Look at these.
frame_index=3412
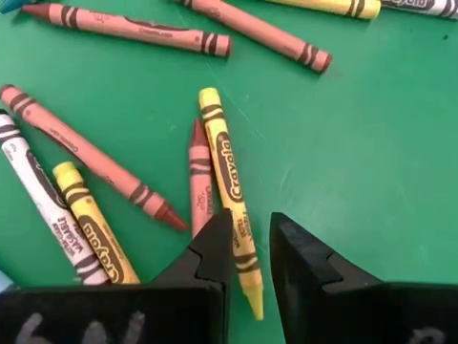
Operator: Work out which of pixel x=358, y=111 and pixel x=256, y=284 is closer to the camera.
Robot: pixel x=256, y=284
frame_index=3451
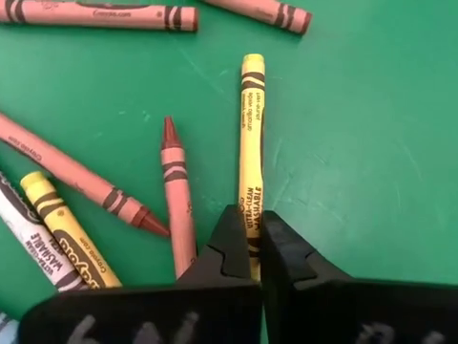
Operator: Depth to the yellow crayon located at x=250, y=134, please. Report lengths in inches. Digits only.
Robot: 4.2
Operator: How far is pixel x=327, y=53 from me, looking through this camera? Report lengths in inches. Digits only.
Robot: 4.6
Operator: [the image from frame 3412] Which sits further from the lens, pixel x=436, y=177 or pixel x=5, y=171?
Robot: pixel x=436, y=177
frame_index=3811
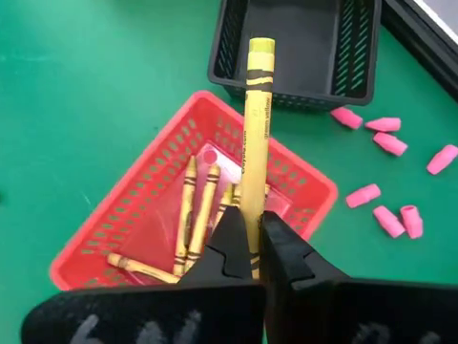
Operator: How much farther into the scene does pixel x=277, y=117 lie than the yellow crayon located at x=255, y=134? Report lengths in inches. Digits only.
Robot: 6.4
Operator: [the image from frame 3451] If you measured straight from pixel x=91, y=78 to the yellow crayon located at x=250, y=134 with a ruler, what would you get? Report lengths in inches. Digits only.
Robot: 2.3
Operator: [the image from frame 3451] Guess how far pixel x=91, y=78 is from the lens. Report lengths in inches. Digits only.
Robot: 4.3
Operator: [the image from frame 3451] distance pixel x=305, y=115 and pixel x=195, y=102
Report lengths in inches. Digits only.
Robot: 1.6
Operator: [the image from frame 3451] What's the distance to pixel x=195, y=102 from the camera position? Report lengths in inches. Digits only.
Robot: 4.3
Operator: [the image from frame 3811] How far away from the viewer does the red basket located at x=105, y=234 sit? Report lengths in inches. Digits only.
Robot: 8.3
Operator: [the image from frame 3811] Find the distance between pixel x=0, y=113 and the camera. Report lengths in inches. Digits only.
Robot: 10.5
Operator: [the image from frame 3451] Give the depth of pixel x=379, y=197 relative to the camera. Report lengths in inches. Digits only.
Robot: 4.2
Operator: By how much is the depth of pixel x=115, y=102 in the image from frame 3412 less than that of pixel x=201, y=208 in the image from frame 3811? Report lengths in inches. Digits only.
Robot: 4.2
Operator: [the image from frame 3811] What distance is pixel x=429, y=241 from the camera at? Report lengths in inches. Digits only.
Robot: 9.7
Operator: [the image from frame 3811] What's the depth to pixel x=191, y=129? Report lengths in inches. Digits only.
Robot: 8.8
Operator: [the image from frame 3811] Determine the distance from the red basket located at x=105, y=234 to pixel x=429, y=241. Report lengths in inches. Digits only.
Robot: 9.6
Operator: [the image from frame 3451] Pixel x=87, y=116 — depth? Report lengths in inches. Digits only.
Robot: 4.2
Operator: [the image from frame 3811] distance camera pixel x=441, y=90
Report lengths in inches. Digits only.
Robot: 10.5
